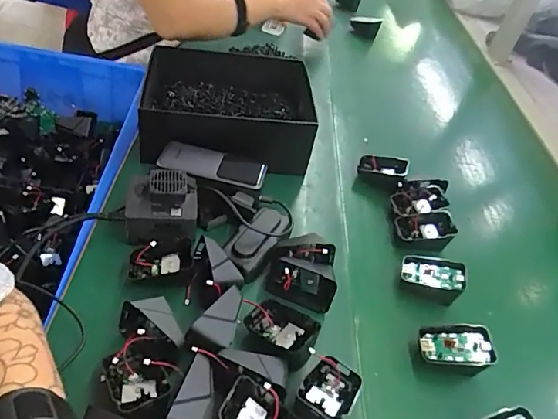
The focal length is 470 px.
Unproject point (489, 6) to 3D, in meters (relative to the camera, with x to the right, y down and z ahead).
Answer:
(0.625, -0.603, 1.430)

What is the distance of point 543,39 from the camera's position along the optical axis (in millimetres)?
1317

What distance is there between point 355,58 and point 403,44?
38.7cm

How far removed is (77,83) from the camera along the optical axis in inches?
35.06

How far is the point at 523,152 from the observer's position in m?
1.213

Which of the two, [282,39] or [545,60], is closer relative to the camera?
[282,39]

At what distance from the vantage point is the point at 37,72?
871 mm

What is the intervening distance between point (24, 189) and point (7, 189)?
24 millimetres

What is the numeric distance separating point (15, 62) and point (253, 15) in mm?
469

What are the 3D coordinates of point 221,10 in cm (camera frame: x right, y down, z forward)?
(-10.3, -35.3, 82.4)

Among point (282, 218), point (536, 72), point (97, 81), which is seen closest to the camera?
point (282, 218)

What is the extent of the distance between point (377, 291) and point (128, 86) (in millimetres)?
620

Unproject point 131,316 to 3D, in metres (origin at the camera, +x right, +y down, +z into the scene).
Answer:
(-0.137, 0.100, 0.427)

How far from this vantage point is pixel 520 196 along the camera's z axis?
1.256 meters

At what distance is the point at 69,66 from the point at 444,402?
2.752 feet

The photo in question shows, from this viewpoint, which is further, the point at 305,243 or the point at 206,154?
the point at 206,154

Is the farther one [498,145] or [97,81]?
[498,145]

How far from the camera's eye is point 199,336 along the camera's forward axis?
414 mm

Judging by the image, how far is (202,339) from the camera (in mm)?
413

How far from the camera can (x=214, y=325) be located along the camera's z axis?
42.1cm

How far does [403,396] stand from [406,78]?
975mm

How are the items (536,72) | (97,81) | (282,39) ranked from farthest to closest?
(536,72) → (282,39) → (97,81)

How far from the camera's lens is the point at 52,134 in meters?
0.866
